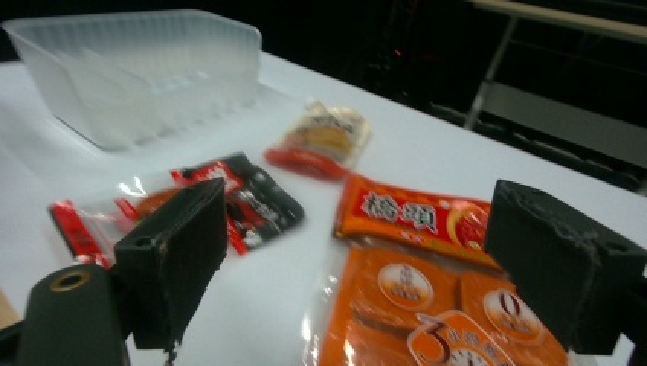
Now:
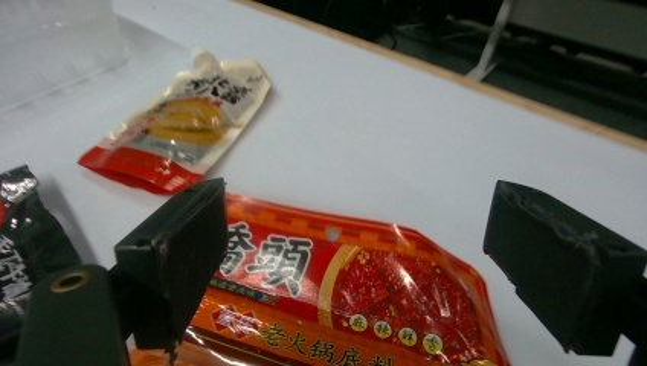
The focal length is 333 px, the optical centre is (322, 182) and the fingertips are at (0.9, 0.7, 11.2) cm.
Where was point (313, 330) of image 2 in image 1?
[453, 246]
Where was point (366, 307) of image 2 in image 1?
[476, 239]
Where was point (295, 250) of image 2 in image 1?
[424, 210]
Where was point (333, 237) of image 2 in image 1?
[445, 205]
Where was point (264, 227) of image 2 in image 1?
[401, 199]
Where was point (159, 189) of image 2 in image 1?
[326, 175]
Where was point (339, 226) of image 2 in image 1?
[447, 200]
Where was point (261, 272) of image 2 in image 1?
[410, 219]
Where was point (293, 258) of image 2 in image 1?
[425, 214]
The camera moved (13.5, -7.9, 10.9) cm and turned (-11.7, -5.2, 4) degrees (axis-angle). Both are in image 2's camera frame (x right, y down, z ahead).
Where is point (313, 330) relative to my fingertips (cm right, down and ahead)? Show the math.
Same point in image 1: (453, 246)
Lens distortion: small
With the camera's turn undone = (453, 246) rotated by (11.7, 5.2, -4) degrees = (489, 168)
Disparity in x = 489 - 313 = 176 px
Pixels from centre = 489 - 322 = 167 px
Depth = (focal length · move right - pixels from centre · move ahead) / disparity = (333 · 13.5 - 167 · 10.9) / 176 = (4495.5 - 1820.3) / 176 = 2675.2 / 176 = 15.2 cm
Right of the camera = (x - centre x) · depth / focal length = (313 - 322) · 15.2 / 333 = -0.4 cm
Down from the camera = (y - centre y) · depth / focal length = (330 - 182) · 15.2 / 333 = 6.8 cm
Offset = (right, down, depth) - fingertips = (-0.4, 6.8, 15.2) - (0.9, 0.7, 11.2) = (-1.3, 6.1, 4.0) cm
Would the fingertips close on that exact spot? no
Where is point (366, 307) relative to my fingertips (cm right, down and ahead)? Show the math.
Same point in image 1: (476, 239)
Lens distortion: small
With the camera's turn undone = (476, 239) rotated by (11.7, 5.2, -4) degrees = (514, 159)
Disparity in x = 514 - 366 = 148 px
Pixels from centre = 514 - 322 = 192 px
Depth = (focal length · move right - pixels from centre · move ahead) / disparity = (333 · 13.5 - 192 · 10.9) / 148 = (4495.5 - 2092.8) / 148 = 2402.7 / 148 = 16.2 cm
Right of the camera = (x - centre x) · depth / focal length = (366 - 322) · 16.2 / 333 = 2.1 cm
Down from the camera = (y - centre y) · depth / focal length = (307 - 182) · 16.2 / 333 = 6.1 cm
Offset = (right, down, depth) - fingertips = (2.1, 6.1, 16.2) - (0.9, 0.7, 11.2) = (1.2, 5.4, 5.0) cm
Would the fingertips close on that exact spot? no
